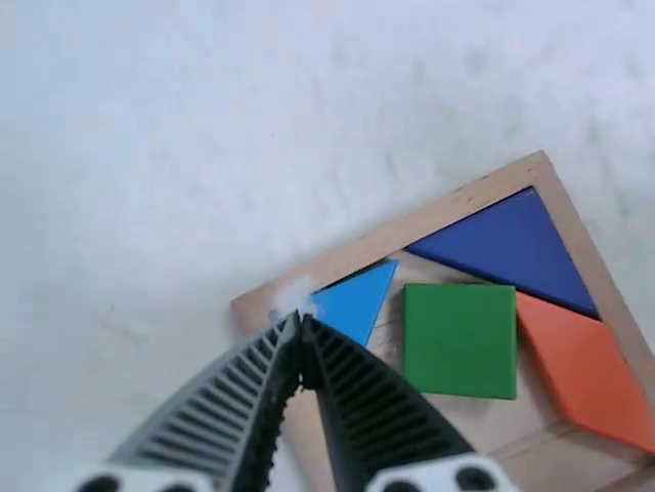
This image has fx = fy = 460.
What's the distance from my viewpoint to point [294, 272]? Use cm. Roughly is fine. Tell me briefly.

The range from the camera to point [294, 272] is 15 cm.

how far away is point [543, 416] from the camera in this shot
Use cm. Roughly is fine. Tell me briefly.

The camera sees point [543, 416] at a depth of 15 cm.

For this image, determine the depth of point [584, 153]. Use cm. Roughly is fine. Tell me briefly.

In this image, the depth of point [584, 153] is roughly 16 cm.

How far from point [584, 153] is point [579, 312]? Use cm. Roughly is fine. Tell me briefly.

The real-world distance between point [579, 312] and point [584, 153] is approximately 6 cm.

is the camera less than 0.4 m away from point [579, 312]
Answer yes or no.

Yes.

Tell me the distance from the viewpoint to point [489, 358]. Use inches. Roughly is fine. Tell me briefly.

From where the picture was taken, point [489, 358] is about 6 in away.

